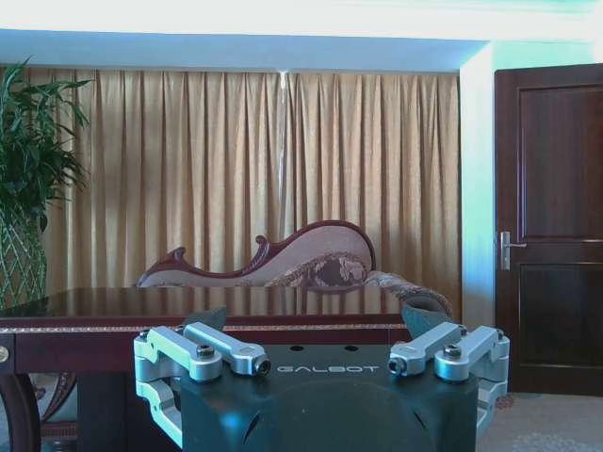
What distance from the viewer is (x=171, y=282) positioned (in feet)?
8.060

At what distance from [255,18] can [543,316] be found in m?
2.597

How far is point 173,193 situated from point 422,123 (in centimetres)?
225.8

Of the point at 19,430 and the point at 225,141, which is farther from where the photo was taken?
the point at 225,141

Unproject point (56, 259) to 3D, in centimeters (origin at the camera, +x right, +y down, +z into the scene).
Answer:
(-202.0, 25.9, 305.7)

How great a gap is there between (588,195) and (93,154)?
11.829 feet

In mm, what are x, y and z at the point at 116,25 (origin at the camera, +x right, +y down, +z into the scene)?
(-1138, -1275, 2293)

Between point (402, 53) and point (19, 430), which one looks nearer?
point (19, 430)

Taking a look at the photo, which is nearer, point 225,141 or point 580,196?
point 580,196

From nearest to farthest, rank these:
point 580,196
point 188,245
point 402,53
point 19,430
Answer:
point 19,430 < point 580,196 < point 402,53 < point 188,245

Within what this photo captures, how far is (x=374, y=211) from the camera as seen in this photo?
322.3cm

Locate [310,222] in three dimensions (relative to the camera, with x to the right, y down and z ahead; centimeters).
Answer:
(11.1, -5.0, 317.4)

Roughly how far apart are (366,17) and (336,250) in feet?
5.058

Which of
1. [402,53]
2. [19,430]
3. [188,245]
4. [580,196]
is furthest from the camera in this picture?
[188,245]

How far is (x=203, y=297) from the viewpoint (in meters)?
1.223

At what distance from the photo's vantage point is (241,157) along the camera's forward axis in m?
3.129

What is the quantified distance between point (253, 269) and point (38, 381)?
156.9 cm

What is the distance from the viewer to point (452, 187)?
10.628ft

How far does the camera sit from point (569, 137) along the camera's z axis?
2.239 m

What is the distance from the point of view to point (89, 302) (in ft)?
3.845

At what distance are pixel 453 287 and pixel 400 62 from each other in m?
1.941

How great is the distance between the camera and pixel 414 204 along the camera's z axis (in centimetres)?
323.1

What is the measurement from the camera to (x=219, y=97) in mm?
3135
